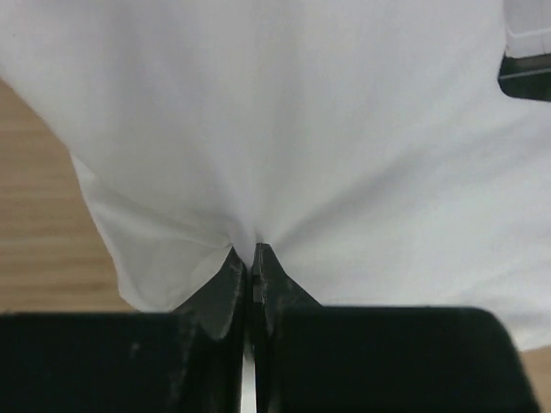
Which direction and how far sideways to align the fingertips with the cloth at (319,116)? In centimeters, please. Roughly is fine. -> Looks like 3 centimeters to the right.
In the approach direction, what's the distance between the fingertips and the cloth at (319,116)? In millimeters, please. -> Roughly 39 millimeters.
